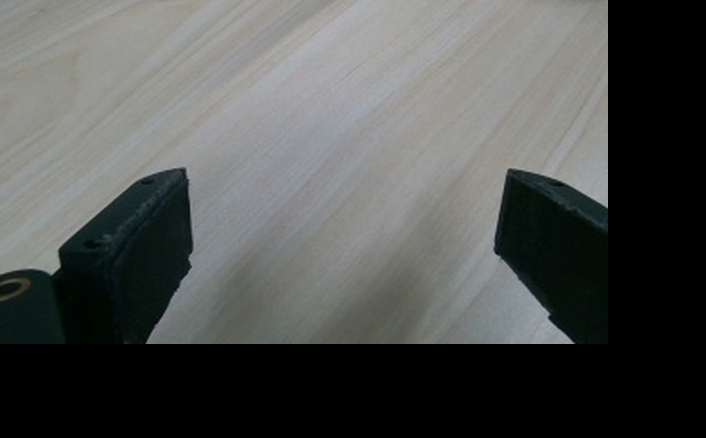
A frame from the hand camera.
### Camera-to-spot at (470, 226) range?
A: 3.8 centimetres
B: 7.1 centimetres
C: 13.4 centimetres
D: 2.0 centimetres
C

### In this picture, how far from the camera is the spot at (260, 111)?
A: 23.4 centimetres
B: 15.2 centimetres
B

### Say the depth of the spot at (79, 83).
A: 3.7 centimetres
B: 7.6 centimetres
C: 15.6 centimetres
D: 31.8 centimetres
C

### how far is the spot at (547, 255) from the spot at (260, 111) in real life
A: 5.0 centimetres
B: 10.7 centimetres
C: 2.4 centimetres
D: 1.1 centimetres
B

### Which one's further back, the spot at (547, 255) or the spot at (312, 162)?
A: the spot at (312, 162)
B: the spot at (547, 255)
A

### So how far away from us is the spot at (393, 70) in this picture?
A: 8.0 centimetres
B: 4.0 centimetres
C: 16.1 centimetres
C

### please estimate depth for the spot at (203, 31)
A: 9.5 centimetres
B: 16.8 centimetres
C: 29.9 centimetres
B

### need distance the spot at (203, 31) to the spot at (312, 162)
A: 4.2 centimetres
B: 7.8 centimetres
B

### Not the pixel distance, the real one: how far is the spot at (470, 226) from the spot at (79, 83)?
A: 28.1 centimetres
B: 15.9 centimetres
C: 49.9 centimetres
B

